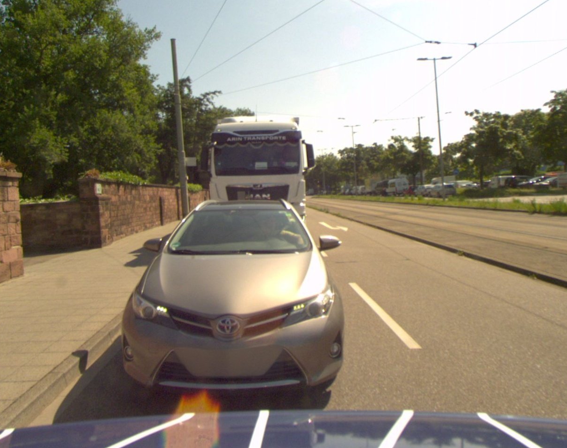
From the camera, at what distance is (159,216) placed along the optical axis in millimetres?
19467

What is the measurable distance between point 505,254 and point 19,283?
33.2 ft

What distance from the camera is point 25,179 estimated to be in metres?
41.3

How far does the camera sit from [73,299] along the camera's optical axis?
21.7 feet

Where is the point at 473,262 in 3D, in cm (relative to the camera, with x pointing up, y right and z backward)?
(-78, 399, -929)

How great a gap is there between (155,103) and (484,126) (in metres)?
33.5

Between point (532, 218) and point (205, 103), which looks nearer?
point (532, 218)

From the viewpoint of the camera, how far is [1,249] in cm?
731

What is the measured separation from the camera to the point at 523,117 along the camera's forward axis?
75.3 meters

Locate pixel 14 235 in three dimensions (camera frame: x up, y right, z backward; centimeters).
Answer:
(-21, -504, -771)

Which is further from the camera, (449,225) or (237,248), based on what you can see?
(449,225)

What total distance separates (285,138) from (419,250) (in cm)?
465

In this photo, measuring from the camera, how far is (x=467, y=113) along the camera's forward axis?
46.3 meters

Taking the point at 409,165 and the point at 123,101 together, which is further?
the point at 409,165

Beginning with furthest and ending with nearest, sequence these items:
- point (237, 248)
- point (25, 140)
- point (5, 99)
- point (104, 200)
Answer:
point (5, 99) → point (25, 140) → point (104, 200) → point (237, 248)

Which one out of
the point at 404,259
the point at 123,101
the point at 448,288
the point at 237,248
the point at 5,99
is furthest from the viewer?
the point at 123,101

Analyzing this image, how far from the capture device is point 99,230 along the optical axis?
12.3 m

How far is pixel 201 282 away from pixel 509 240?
1088 cm

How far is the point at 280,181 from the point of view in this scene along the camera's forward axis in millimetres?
10569

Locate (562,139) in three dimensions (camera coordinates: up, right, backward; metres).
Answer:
(8.05, 26.21, -41.08)

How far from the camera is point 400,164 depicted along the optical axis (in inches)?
2534

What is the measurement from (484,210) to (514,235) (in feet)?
32.5

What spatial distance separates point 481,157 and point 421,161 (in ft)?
58.3
